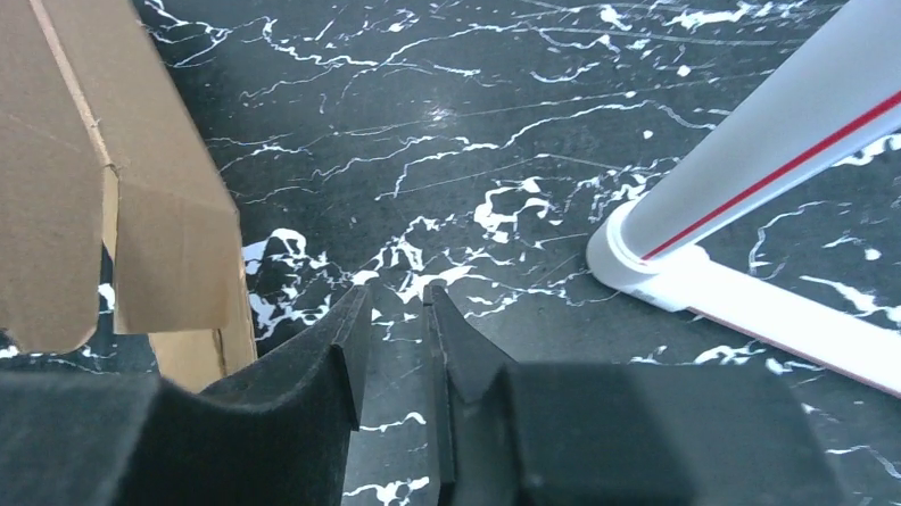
From the hand's current position, the white pipe stand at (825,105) is to the right.
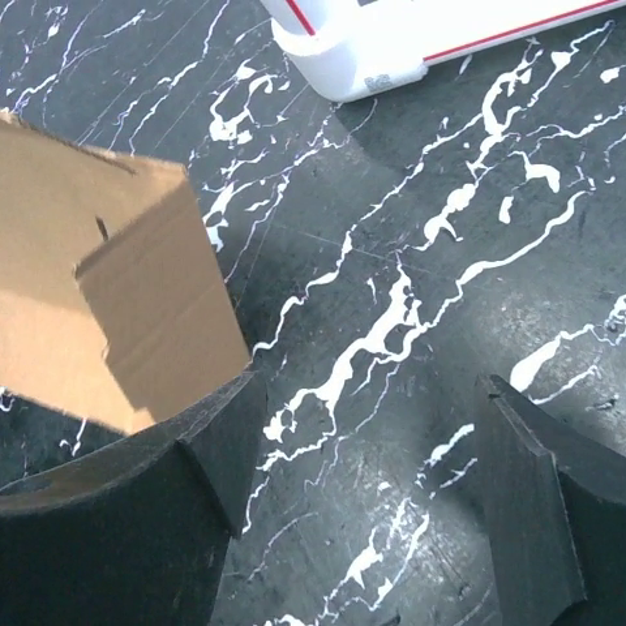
From the hand's current position, the cardboard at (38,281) is to the left.
